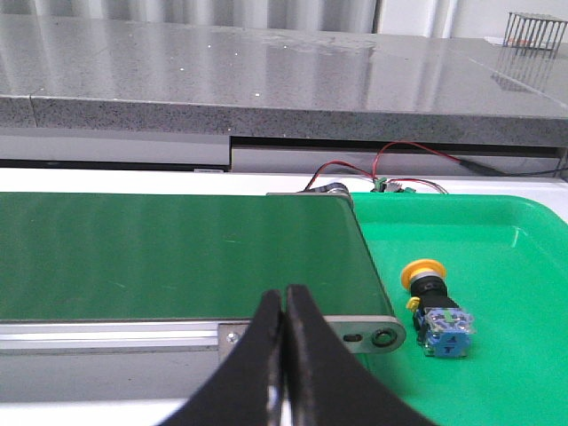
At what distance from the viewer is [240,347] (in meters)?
0.084

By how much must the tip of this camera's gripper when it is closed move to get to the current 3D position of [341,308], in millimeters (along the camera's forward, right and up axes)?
(146, 32, -31)

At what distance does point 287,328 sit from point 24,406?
0.876ft

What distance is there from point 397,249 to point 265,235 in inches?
6.10

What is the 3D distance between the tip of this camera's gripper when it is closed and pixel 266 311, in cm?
2.1

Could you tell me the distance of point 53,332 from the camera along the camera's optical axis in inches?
9.76

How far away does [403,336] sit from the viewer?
0.261 metres

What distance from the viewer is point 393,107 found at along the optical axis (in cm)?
50.4

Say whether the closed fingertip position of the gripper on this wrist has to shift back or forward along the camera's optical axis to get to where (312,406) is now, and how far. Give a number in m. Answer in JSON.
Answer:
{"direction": "back", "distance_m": 0.052}

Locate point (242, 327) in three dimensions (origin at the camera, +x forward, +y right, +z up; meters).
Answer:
(0.252, -0.026, -0.071)

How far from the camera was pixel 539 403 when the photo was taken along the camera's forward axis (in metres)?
0.279

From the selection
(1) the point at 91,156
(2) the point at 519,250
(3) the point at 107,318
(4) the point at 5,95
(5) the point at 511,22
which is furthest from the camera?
(5) the point at 511,22

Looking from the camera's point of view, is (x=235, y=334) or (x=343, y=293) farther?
(x=343, y=293)

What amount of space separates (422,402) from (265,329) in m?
0.235

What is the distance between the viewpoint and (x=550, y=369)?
0.302 metres

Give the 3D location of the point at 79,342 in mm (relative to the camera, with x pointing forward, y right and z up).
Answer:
(250, -119, -79)

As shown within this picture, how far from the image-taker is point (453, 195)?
0.447m

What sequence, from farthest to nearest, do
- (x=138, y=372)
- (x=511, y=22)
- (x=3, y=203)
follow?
(x=511, y=22) > (x=3, y=203) > (x=138, y=372)

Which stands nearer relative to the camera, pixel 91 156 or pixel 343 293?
pixel 343 293

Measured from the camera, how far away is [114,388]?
277 millimetres

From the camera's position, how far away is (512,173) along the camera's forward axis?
55.9cm

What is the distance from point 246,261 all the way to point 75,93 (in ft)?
1.028

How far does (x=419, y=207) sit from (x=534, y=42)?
28.19 inches

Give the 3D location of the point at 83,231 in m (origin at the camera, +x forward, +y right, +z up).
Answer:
(0.314, -0.146, -0.020)

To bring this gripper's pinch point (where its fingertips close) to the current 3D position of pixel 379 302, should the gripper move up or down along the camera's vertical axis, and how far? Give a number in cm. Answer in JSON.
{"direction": "down", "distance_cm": 2.9}

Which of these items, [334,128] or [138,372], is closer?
[138,372]

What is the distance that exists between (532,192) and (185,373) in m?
0.446
